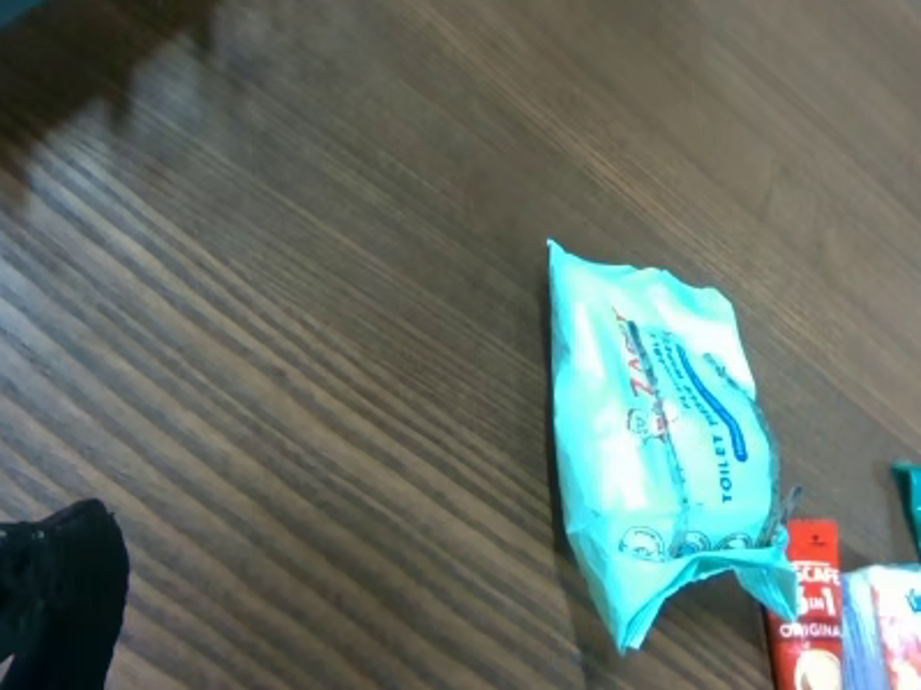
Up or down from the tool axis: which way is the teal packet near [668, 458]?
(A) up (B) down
B
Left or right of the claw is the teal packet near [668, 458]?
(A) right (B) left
A
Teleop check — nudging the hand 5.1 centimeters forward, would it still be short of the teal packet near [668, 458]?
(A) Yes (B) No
A
